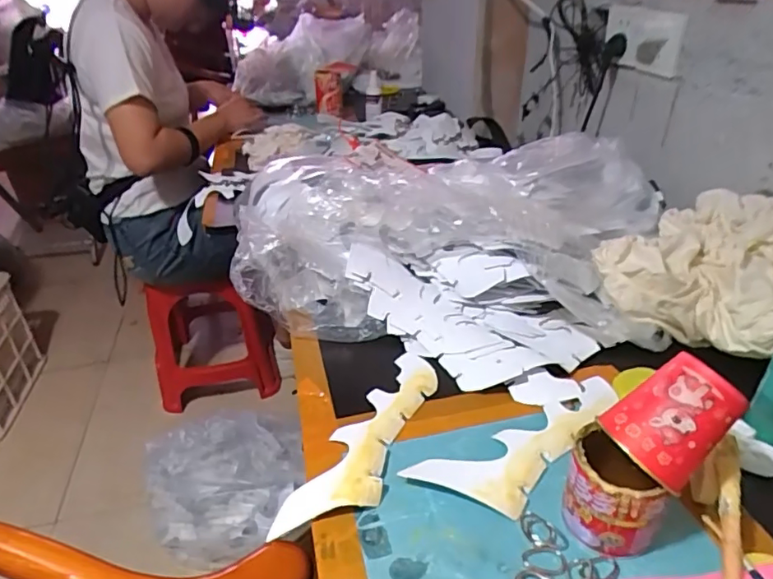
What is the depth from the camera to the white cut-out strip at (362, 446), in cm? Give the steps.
Edge pixels: (410, 353), (280, 538)
True size across the view ≈ 20.0 cm
Apparent size = √((410 − 280)² + (538 − 353)²) = 226 px
Focal length ≈ 540 px
Depth = focal length × true size / apparent size = 540 × 20.0 / 226 = 47.8 cm
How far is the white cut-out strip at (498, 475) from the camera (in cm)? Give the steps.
Edge pixels: (405, 478), (605, 379)
True size across the view ≈ 19.7 cm
Apparent size = √((605 − 405)² + (478 − 379)²) = 223 px
Depth = focal length × true size / apparent size = 540 × 19.7 / 223 = 47.7 cm
